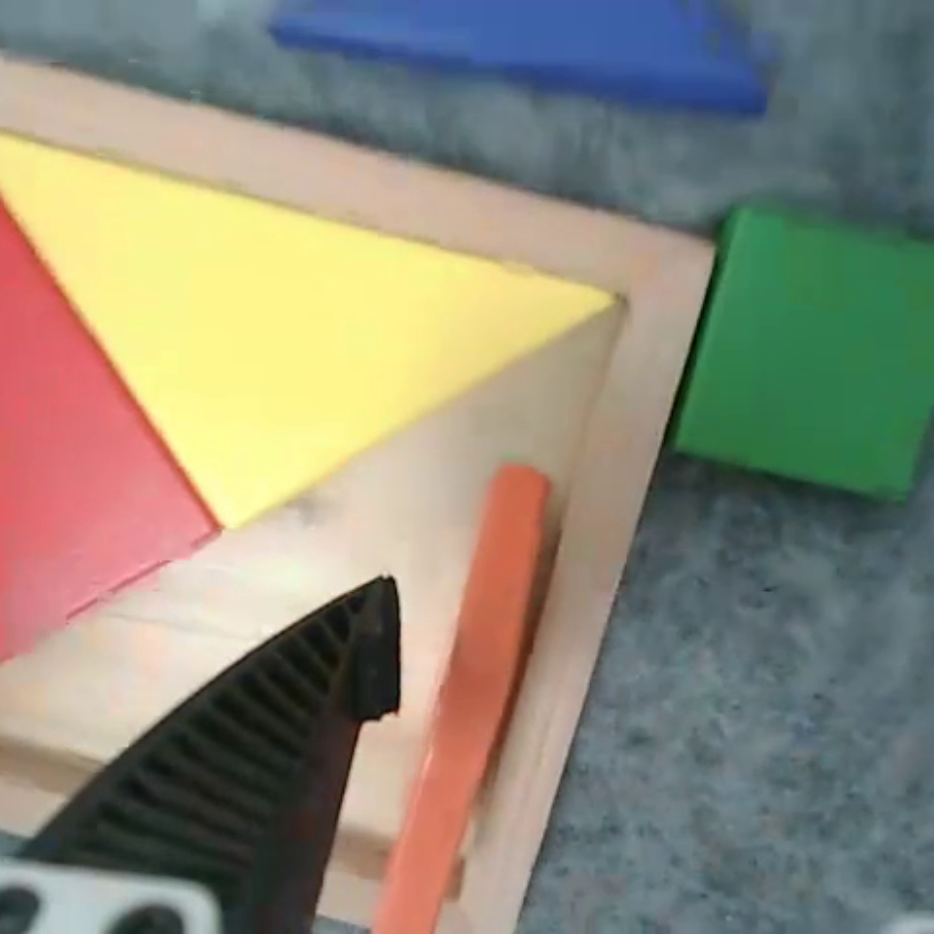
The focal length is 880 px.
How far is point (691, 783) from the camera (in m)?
0.15
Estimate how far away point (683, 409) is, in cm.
13.4
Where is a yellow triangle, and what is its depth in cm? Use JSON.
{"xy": [277, 335], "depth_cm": 13.9}
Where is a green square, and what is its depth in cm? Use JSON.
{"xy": [831, 331], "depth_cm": 13.0}
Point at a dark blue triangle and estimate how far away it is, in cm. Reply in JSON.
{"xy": [676, 53], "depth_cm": 12.5}
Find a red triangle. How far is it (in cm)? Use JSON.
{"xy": [53, 497], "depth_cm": 14.6}
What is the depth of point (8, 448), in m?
0.14
